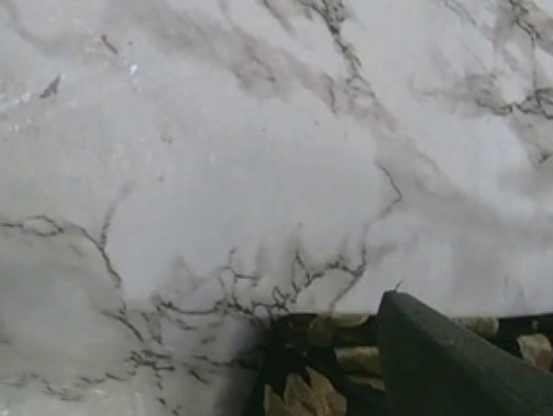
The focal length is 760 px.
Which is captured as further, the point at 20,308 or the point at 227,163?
the point at 227,163

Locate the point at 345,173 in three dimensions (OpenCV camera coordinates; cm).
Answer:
(2.1, -1.1, 24.4)

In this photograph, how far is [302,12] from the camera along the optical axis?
228mm

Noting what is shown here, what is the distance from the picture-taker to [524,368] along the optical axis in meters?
0.11

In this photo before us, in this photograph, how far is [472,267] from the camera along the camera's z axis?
0.950 feet

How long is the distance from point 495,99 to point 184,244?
0.14m

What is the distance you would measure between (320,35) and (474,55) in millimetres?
74

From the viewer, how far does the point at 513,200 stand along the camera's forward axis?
301 mm

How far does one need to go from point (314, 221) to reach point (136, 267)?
6.3 centimetres

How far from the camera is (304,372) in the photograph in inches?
7.86

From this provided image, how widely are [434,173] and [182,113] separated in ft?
0.34

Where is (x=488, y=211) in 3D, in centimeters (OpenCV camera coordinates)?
(7.8, 0.2, 29.2)

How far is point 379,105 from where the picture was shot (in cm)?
25.1

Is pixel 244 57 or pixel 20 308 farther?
pixel 244 57

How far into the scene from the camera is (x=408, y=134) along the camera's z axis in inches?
10.29

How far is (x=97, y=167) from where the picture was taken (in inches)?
7.46

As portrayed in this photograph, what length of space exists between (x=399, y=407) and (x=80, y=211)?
93 millimetres

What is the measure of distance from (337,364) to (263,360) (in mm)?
33

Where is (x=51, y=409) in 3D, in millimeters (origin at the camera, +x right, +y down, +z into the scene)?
(-57, 51, 187)

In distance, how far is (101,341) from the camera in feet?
0.64
